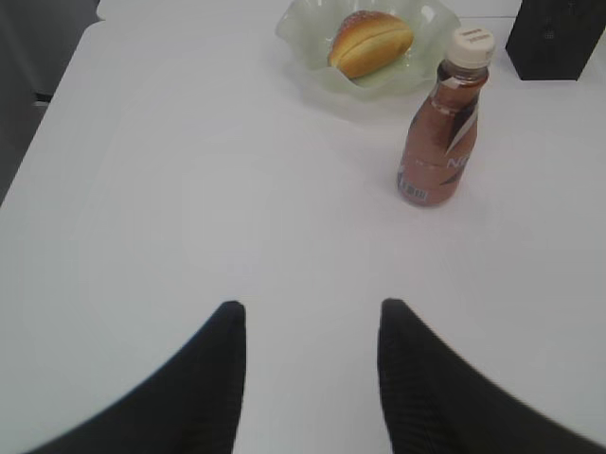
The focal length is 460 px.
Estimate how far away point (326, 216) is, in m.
0.428
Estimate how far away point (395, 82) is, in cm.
52.5
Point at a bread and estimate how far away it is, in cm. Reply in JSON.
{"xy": [371, 38], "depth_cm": 53.3}
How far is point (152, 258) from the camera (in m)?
0.396
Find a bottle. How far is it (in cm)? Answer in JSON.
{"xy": [442, 132], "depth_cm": 37.0}
